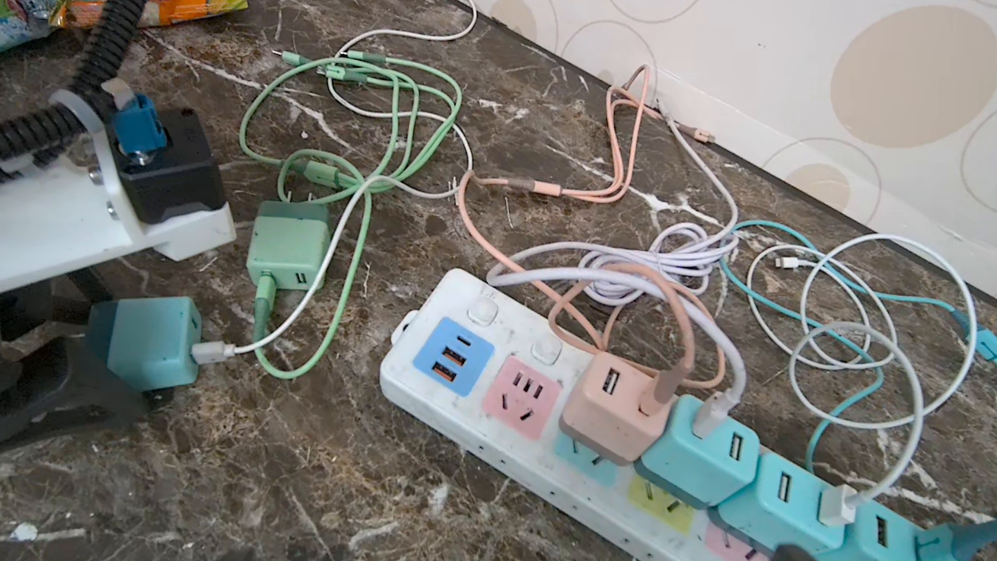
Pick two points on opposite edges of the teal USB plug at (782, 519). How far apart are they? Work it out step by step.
Real span ≈ 4.0 cm
Edges: (765, 548), (811, 473)
Span in pixels = sqrt((811 - 765)^2 + (548 - 473)^2) = 88 px
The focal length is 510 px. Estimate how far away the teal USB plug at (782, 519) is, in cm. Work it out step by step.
Depth = focal length * real span / span in pixels = 510 * 4.0 / 88 = 23.2 cm
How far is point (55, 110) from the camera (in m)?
0.166
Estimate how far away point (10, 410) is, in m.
0.183
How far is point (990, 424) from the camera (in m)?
0.355
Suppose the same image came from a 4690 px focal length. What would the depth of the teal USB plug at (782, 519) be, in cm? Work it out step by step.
Depth = focal length * real span / span in pixels = 4690 * 4.0 / 88 = 213.2 cm
